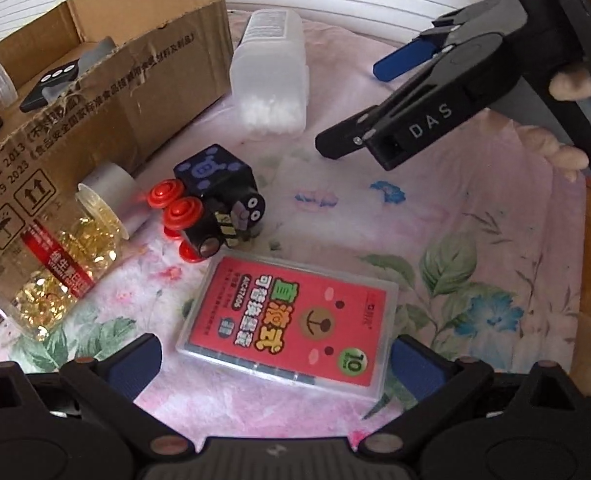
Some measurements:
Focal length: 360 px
Give the depth of the toy cube seen at (217,196) relative to the camera. (in centimetres) Round it.

16

Can you see whether the red card case seen at (288,319) or the bed seen at (476,227) is farther from the camera?

bed

Can you measure the cardboard box seen at (84,85) to the bed seen at (476,227), in centimetres? Round it.

22

